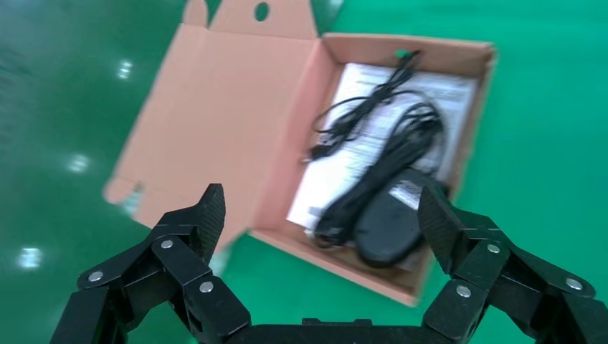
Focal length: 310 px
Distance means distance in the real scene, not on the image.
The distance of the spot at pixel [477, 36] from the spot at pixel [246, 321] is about 0.352m.
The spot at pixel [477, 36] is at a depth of 0.314m.
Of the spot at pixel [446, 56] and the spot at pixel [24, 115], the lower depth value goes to the spot at pixel [446, 56].
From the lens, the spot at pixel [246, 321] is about 0.077m away.
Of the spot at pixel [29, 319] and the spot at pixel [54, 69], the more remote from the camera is the spot at pixel [54, 69].
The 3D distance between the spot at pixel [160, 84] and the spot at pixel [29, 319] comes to 0.462m.
